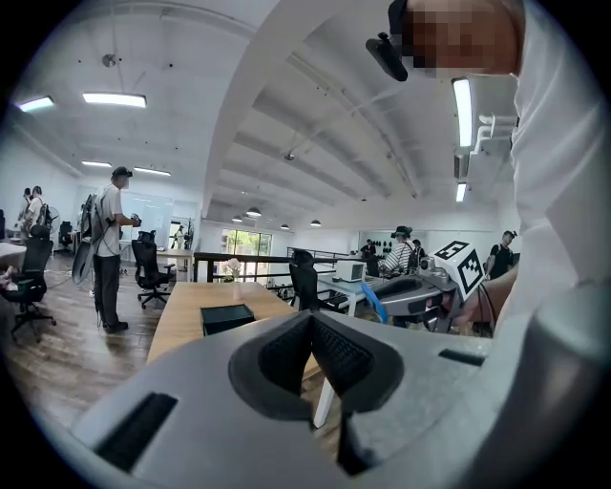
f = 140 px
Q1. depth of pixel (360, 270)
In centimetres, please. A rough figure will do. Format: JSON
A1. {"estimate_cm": 201}

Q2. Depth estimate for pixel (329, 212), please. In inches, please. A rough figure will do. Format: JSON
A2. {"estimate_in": 276}

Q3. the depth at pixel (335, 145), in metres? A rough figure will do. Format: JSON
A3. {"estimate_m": 3.15}

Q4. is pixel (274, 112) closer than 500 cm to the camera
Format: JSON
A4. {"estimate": true}

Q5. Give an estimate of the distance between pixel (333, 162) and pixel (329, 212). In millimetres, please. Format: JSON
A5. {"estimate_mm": 3138}

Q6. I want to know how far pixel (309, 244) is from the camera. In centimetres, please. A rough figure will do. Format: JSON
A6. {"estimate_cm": 649}

